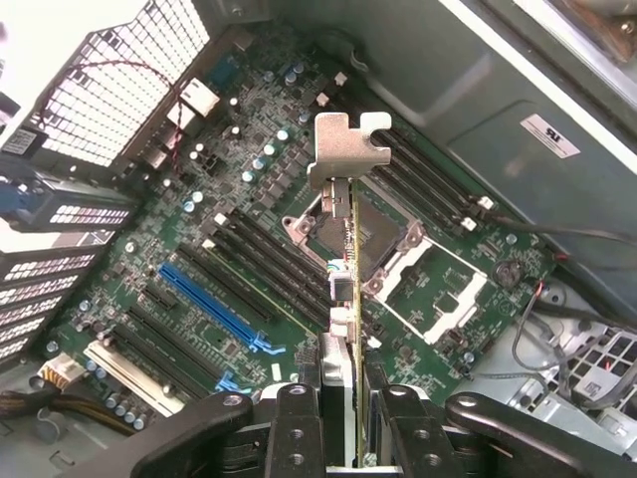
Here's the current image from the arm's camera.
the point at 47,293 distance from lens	268 millimetres.
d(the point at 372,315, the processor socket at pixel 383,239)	60 millimetres.
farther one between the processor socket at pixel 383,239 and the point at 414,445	The processor socket at pixel 383,239.
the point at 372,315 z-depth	310 millimetres.
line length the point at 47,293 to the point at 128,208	79 millimetres.
